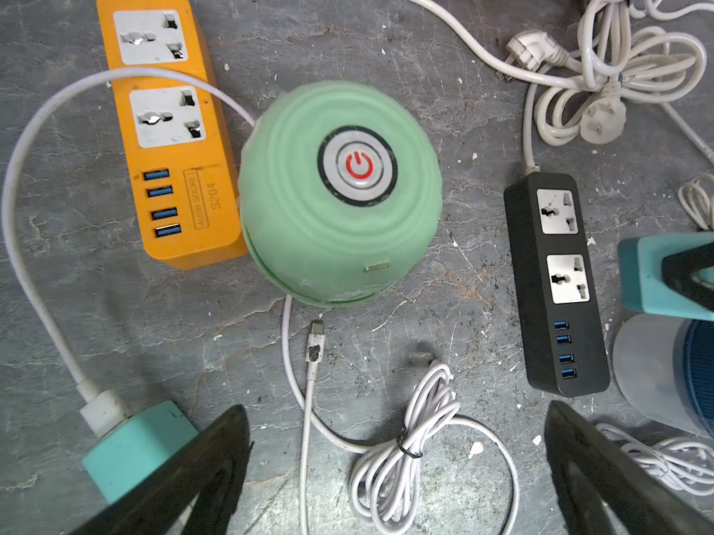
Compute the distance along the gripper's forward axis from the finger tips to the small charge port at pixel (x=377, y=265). 0.032 metres.
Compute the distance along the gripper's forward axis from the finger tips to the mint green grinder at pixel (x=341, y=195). 0.041 metres.
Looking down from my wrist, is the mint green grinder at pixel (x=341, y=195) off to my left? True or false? True.
